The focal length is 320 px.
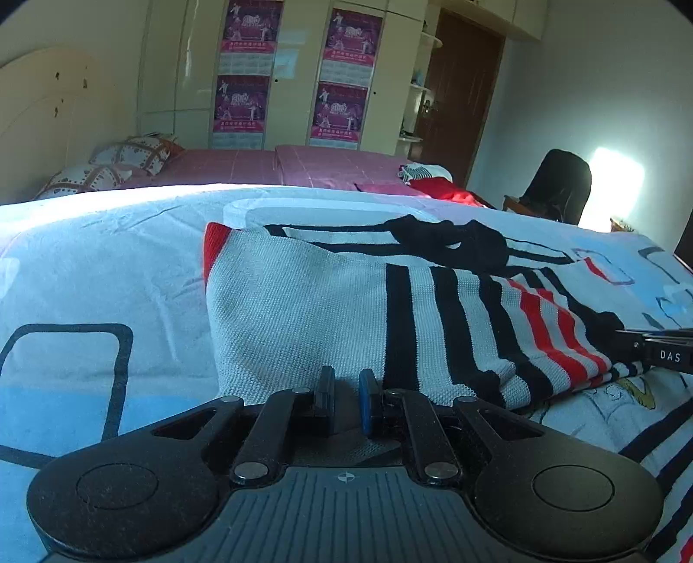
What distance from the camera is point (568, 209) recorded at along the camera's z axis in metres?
2.163

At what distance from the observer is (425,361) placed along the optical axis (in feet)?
0.572

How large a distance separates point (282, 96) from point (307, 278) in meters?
2.395

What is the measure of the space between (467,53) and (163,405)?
3.724 metres

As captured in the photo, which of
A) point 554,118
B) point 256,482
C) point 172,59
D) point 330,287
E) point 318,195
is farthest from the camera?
point 554,118

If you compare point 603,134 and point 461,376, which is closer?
point 461,376

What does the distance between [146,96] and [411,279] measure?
2.552 meters

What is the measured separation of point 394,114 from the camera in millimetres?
2340

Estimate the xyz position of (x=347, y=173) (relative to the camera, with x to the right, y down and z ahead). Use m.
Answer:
(-0.003, -0.565, 1.380)

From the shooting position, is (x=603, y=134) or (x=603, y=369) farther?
(x=603, y=134)

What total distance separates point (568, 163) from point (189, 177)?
9.059 ft

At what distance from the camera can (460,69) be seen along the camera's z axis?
8.428 feet

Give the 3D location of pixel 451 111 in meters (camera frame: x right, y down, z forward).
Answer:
(1.084, -1.980, 2.879)

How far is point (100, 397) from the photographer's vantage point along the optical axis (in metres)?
0.125

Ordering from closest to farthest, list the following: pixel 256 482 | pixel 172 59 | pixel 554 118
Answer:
pixel 256 482 < pixel 172 59 < pixel 554 118

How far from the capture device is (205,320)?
18.4cm

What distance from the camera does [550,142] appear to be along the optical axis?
2351 mm

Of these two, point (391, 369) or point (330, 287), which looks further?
point (330, 287)

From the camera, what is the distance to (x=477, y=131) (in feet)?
10.111

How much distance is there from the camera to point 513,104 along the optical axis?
8.662 feet

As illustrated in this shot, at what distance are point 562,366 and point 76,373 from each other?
28.9 cm

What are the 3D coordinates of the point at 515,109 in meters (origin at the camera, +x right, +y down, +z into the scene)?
(1.740, -1.991, 2.636)

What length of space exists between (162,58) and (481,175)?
11.012 feet
